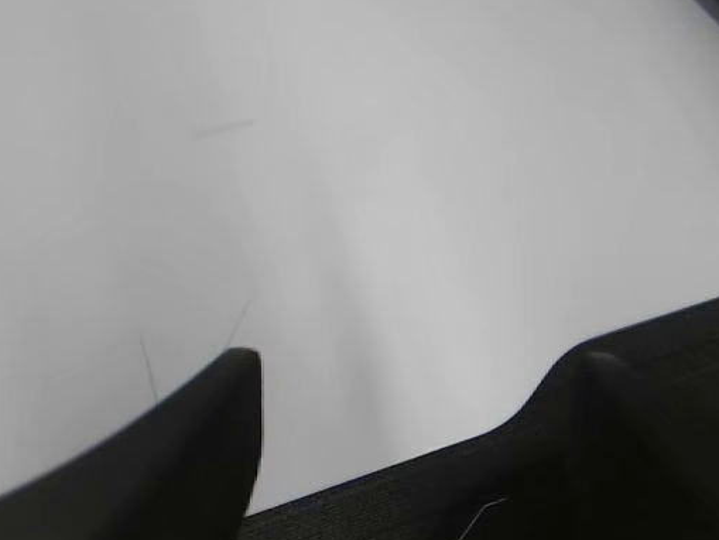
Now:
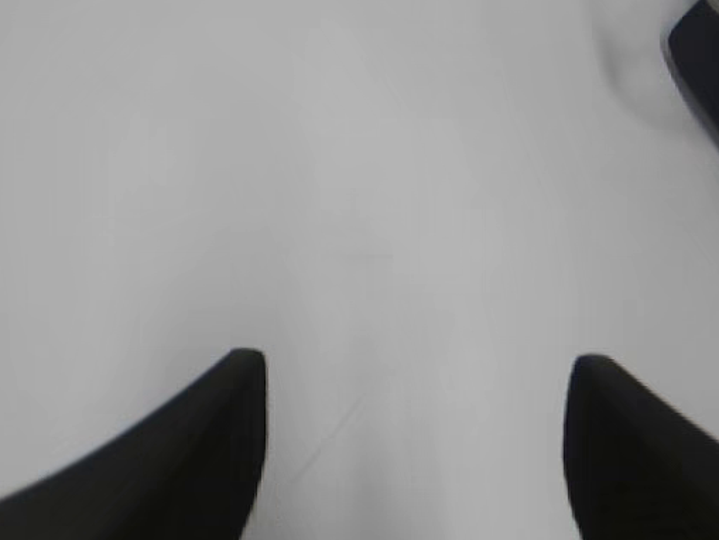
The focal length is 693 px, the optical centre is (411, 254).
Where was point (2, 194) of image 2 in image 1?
out of view
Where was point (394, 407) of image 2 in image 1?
[314, 320]
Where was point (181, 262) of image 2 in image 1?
[26, 210]
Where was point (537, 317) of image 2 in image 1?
[445, 181]
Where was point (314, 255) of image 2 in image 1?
[180, 165]
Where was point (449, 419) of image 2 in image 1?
[374, 317]
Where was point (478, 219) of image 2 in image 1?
[358, 79]
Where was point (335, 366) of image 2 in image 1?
[239, 291]
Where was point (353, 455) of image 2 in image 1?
[282, 381]
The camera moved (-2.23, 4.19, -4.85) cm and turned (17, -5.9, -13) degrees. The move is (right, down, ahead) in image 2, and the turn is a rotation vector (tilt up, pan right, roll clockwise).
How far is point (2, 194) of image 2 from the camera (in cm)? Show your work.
Match in image 1: out of view, so can't triangulate
Depth by eye ~ 44.7 cm
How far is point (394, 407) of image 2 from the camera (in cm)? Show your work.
Match in image 1: (314, 320)
Lens distortion: small
Corrected for the turn = (314, 320) rotated by (-17, 5.9, 13) degrees = (344, 519)
Disparity in y = 519 - 407 = 112 px
Pixels from centre = 519 - 254 = 265 px
Depth = (focal length * move down - pixels from centre * move ahead) / disparity = (693 * 4.19 - 265 * (-4.85)) / 112 = (2903.67 - (-1285.25)) / 112 = 4188.92 / 112 = 37.4 cm
